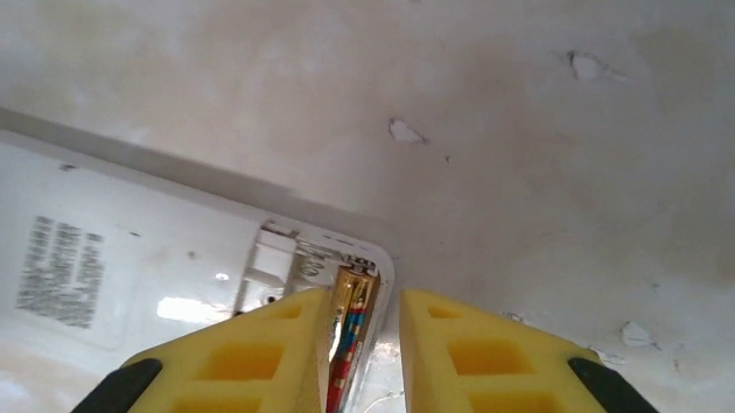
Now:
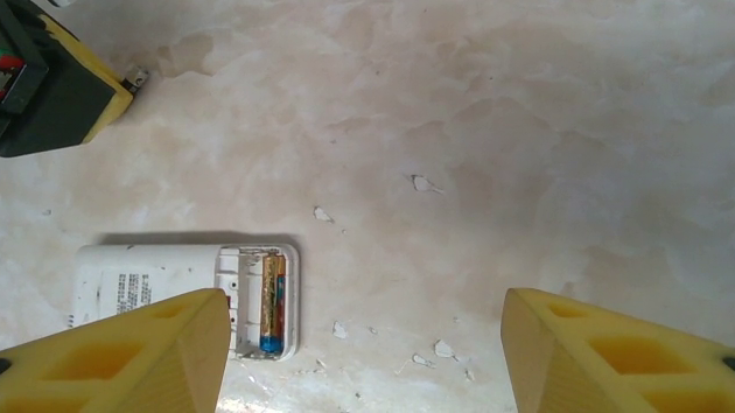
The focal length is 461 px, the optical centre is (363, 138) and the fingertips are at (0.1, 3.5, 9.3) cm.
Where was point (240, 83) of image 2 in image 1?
out of view
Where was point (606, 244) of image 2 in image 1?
out of view
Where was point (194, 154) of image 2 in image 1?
[132, 36]
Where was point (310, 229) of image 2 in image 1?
[386, 159]
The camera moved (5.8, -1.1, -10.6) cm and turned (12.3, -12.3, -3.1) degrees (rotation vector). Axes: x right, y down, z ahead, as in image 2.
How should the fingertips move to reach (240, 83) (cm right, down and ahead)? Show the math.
Match in image 1: out of view, so can't triangulate
Depth ~ 25.5 cm
Right of the camera = (x - centre x) * depth / focal length = (240 - 363) * 25.5 / 461 = -6.8 cm
Down from the camera = (y - centre y) * depth / focal length = (83 - 138) * 25.5 / 461 = -3.0 cm
From the fingertips = (right, down, depth) - fingertips = (-6.8, -3.0, 25.5) - (0.1, 3.5, 9.3) = (-6.9, -6.5, 16.2) cm
If I closed now, would that point be between the fingertips? no
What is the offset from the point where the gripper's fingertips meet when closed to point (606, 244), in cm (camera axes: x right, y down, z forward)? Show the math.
Match in image 1: out of view, so can't triangulate
Depth ~ 18.7 cm
Right of the camera ~ 10.0 cm
Down from the camera ~ 4.4 cm
From the fingertips = (right, down, depth) - fingertips = (10.0, 4.4, 18.7) - (0.1, 3.5, 9.3) = (9.9, 0.9, 9.4) cm
If I closed now, would that point be between the fingertips? no
